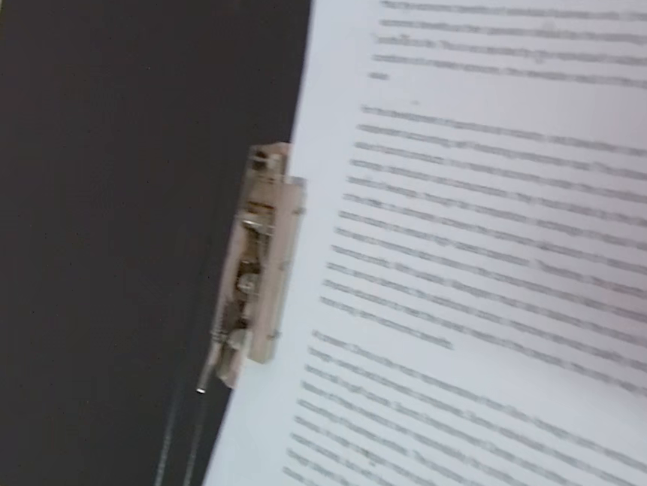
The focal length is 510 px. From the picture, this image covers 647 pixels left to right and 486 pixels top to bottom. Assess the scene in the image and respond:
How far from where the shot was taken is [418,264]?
0.182 meters

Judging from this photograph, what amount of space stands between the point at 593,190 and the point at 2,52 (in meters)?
0.391

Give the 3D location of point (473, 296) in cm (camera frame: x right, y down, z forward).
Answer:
(5.2, 1.7, 16.6)

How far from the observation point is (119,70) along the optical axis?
0.315 meters

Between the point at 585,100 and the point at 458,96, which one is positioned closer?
the point at 585,100

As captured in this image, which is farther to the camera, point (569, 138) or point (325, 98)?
point (325, 98)

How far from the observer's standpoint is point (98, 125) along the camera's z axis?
0.322 m

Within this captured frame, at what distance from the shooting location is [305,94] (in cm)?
22.7

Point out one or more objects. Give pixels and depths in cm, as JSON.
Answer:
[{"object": "files", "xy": [612, 192], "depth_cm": 13.9}, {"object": "metal clip", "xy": [262, 259], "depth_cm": 23.2}]

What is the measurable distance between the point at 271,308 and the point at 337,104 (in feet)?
0.276

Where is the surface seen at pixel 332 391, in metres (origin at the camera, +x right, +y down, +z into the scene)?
(0.006, 0.054, 0.202)

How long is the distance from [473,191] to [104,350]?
0.213m

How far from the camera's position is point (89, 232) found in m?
0.317

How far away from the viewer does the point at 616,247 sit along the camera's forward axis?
136mm

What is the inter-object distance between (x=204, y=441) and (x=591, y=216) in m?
0.189

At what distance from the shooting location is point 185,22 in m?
0.284

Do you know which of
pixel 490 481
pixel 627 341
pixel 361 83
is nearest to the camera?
pixel 627 341

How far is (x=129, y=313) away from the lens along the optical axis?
0.944 ft
